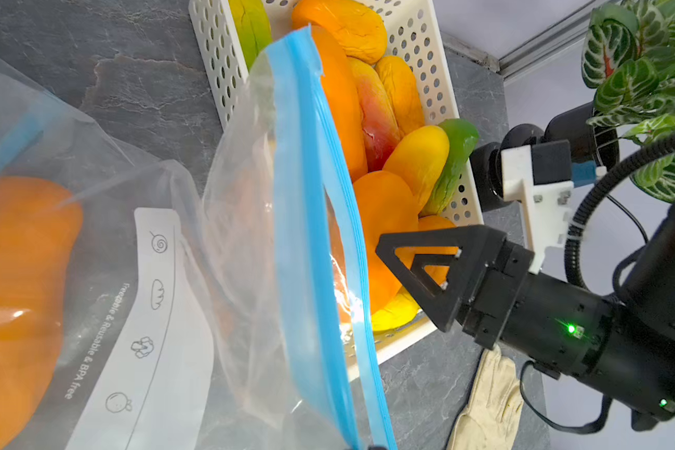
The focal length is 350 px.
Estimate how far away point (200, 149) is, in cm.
30.6
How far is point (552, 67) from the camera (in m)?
0.62
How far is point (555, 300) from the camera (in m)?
0.21
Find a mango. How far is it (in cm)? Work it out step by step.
Pixel: (348, 20)
Edges: (298, 1), (386, 45)
Size in the image = √((386 − 298)² + (45 − 1)²) = 98 px
Real size ≈ 9.7 cm
Depth = focal length × real size ÷ size in the image = 350 × 9.7 ÷ 98 = 34.6 cm
